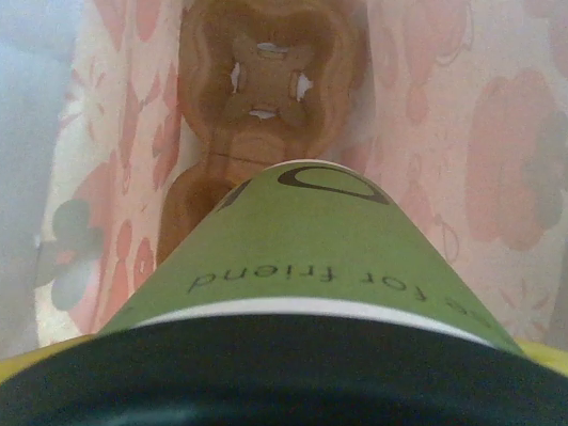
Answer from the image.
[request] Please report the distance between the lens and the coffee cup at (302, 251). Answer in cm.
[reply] 6.5
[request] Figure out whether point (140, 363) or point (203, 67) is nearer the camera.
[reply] point (140, 363)
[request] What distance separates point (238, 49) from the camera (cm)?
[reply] 20.6
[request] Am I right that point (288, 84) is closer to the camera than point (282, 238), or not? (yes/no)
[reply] no
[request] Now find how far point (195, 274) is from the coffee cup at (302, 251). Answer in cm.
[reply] 1.7
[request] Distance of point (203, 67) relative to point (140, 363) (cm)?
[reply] 17.4
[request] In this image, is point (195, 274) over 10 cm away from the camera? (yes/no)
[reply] no
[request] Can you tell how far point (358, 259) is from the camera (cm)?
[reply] 6.4
